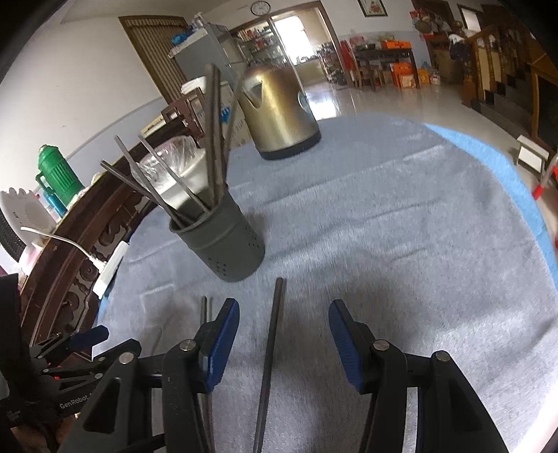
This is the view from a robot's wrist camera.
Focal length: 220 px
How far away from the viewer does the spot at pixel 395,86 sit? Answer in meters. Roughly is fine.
About 2.90 m.

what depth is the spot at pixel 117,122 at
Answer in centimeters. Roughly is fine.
Close to 136 cm.

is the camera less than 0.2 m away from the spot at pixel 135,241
no

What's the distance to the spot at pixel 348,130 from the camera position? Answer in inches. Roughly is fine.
The camera is 18 in from the spot at pixel 348,130.

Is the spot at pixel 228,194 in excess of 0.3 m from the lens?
no

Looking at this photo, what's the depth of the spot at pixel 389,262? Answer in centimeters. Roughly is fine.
Close to 20 cm.

